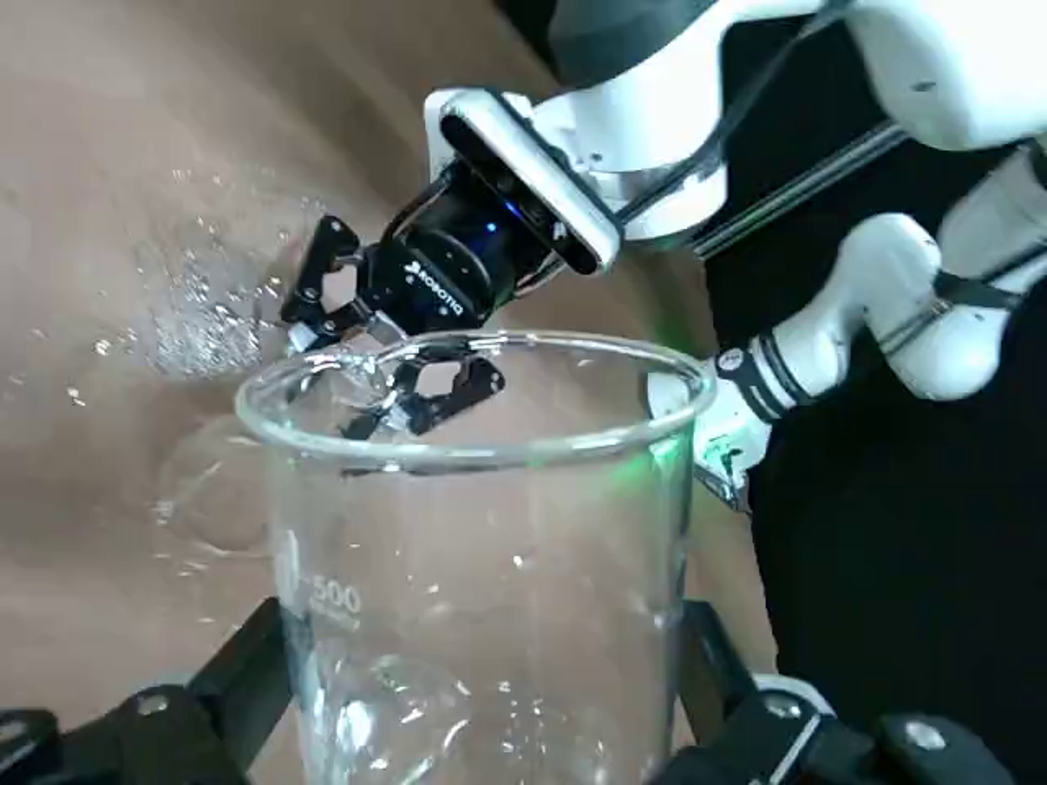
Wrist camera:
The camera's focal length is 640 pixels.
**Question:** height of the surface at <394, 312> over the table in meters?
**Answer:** It's 0.148 meters up.

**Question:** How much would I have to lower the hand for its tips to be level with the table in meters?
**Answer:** The tips are 0.252 meters up.

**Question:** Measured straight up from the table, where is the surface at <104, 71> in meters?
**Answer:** It's 0.000 meters up.

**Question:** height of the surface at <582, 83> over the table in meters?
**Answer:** It's 0.261 meters up.

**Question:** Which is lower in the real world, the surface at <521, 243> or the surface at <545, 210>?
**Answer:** The surface at <521, 243> is lower.

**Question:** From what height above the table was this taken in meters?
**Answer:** The camera is at 0.363 meters.

